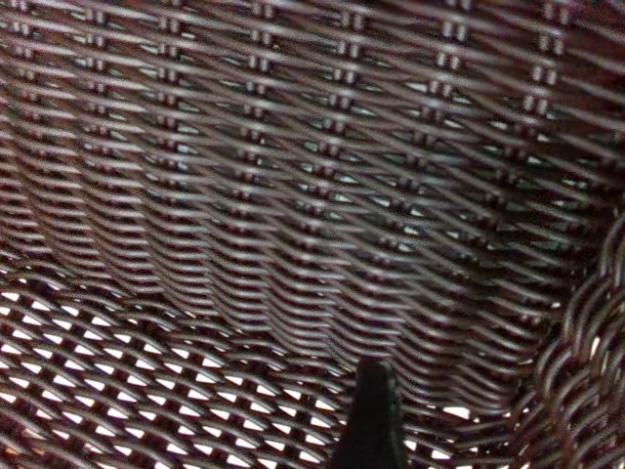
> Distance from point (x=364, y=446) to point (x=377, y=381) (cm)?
Around 2.5 centimeters.
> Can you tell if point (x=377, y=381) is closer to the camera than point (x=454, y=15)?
Yep
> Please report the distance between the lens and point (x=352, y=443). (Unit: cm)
The depth is 9.4 centimeters.
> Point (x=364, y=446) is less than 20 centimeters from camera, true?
Yep
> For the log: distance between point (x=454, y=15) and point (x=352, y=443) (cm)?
About 10.3 centimeters apart.
